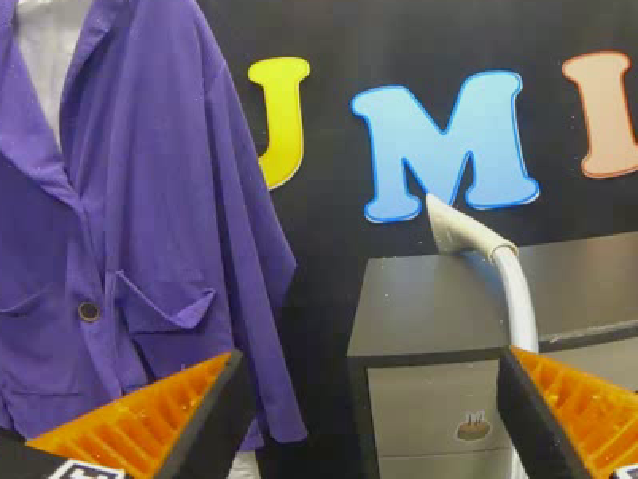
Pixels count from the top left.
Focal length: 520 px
1. Estimate how far from the lens the purple jacket @ (120, 212) is.
A: 29.1 centimetres
B: 47.8 centimetres
B
2. Estimate how far from the lens the point at (256, 269) is.
A: 93.1 centimetres
B: 51.7 centimetres
B
3. Estimate how far from the lens the grey cabinet @ (613, 307) is.
A: 73.5 centimetres
B: 43.6 centimetres
B
